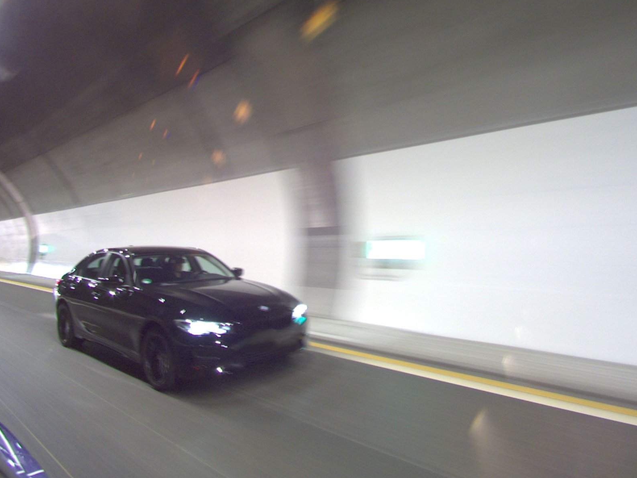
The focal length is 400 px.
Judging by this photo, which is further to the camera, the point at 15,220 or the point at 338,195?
the point at 15,220

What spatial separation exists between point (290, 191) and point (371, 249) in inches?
92.6

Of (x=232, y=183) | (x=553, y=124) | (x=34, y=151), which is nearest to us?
(x=553, y=124)

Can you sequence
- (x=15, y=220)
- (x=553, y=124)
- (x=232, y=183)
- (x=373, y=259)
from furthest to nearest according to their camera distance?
(x=15, y=220), (x=232, y=183), (x=373, y=259), (x=553, y=124)

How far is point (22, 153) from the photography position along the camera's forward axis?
16607mm

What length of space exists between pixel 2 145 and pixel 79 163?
5546 millimetres

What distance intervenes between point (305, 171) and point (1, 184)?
20564 mm

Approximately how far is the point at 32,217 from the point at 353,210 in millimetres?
20074

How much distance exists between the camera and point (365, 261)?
7505 millimetres

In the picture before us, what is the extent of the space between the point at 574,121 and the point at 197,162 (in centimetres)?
830

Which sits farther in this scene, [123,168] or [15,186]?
[15,186]

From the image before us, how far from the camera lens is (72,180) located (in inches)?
616

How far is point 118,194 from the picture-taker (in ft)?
45.3

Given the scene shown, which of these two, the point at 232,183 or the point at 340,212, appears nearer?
the point at 340,212

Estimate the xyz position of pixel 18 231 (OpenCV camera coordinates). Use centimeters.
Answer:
(-1707, -40, 2308)

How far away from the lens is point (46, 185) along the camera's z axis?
57.6 ft

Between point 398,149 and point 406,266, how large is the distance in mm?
1941

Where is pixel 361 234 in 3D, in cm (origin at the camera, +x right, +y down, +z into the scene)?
(82, -9, 758)

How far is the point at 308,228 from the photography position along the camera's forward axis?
8466 millimetres

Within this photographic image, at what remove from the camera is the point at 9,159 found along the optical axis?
17.7 m

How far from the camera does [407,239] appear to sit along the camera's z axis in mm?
6927

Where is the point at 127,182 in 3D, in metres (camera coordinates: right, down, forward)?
(-6.22, -1.77, 13.17)

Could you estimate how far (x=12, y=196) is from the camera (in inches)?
833
